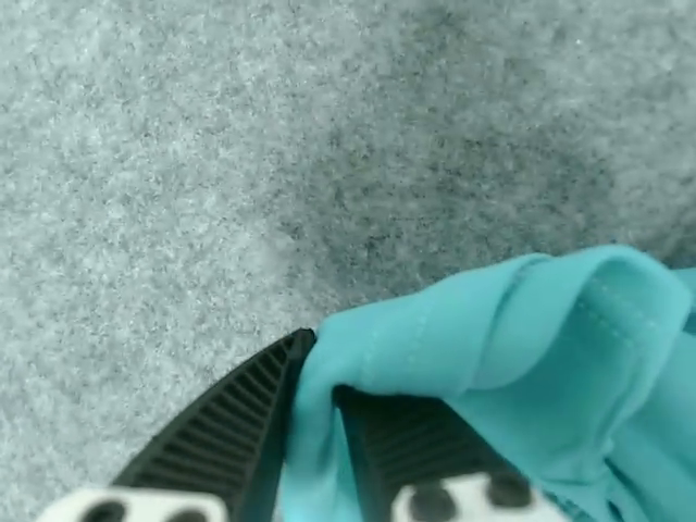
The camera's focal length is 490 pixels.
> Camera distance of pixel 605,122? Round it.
5 in
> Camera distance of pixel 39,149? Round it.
7 in
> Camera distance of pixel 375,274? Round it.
6 in
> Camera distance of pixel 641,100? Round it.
5 in
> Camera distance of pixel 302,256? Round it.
6 in
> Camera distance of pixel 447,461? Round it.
3 in
